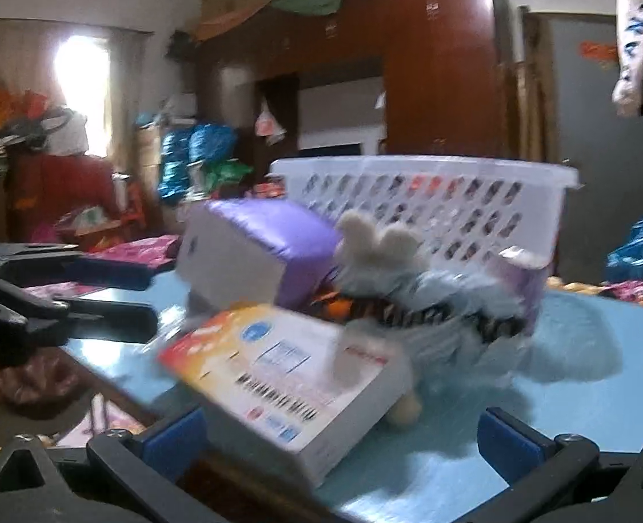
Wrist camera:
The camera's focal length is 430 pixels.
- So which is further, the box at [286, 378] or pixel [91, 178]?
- That would be pixel [91, 178].
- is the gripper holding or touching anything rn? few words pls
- nothing, jaws look empty
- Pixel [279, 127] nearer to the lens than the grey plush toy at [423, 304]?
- Nope.
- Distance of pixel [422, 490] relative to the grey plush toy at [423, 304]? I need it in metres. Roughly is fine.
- My estimate is 0.1 m.
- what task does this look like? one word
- tidying
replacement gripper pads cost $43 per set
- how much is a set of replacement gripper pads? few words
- $43 per set
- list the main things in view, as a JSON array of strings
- ["white plastic basket", "plush toy", "white and orange box", "purple and white package", "blue tabletop", "wooden cabinet", "window", "curtains", "gripper jaws"]
